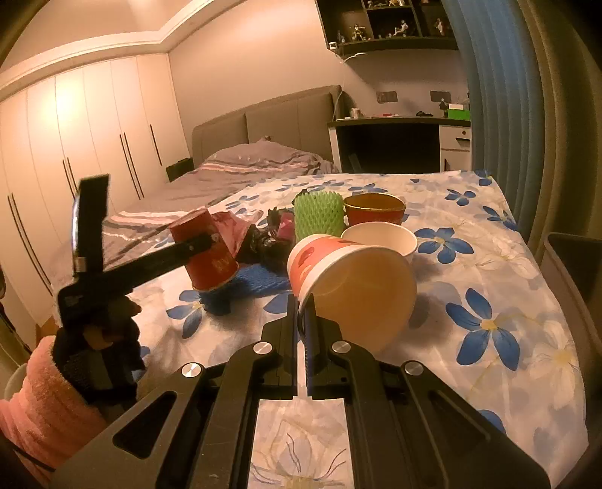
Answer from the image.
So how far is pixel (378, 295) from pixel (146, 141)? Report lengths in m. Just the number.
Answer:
3.11
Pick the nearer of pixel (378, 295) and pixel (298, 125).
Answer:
pixel (378, 295)
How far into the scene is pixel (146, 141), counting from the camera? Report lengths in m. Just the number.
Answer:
2.19
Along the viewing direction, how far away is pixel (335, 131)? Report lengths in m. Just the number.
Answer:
1.37
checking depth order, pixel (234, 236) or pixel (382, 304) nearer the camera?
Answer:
pixel (382, 304)
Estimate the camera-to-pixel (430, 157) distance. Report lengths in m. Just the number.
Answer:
1.23
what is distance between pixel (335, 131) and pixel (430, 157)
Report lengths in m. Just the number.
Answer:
0.64
